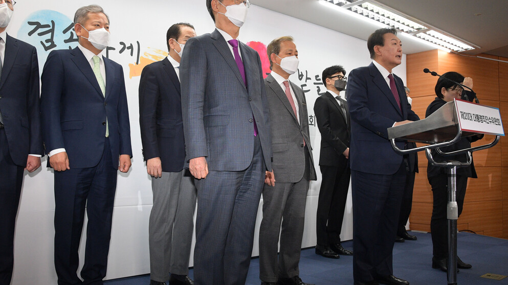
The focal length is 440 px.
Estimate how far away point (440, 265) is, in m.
3.43
